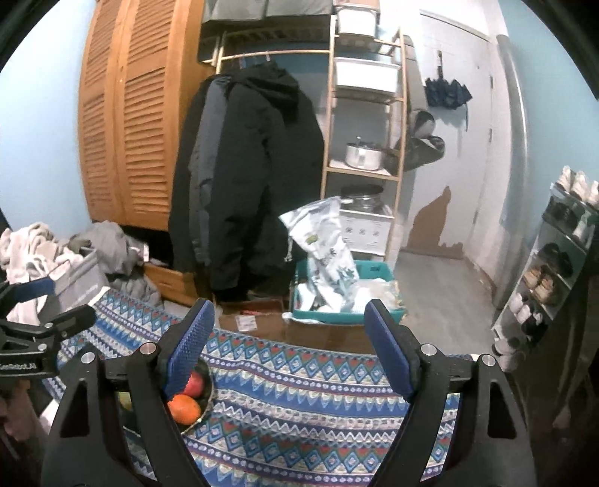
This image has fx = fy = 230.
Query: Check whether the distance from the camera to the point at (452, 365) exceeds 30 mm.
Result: yes
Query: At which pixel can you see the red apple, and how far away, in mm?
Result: (195, 384), 347 mm
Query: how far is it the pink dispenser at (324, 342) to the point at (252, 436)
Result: I don't see a pink dispenser.
